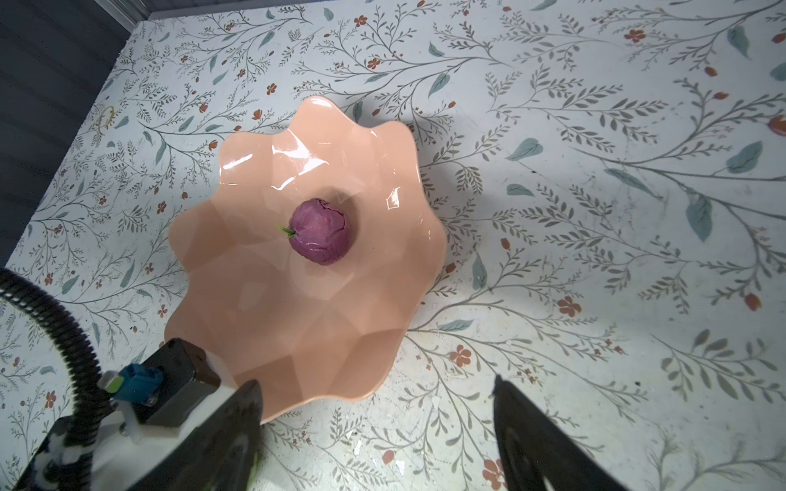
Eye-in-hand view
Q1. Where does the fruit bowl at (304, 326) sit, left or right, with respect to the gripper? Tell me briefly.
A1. Going by the photo, left.

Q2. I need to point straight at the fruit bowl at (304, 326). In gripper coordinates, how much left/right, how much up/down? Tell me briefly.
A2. You'd move 66 millimetres left and 93 millimetres down.

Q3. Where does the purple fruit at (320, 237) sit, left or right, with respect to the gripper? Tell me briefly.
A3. Going by the photo, left.

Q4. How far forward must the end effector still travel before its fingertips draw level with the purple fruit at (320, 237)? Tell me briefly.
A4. 143 millimetres.

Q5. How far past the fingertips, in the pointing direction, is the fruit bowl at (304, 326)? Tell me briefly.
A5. Roughly 132 millimetres.

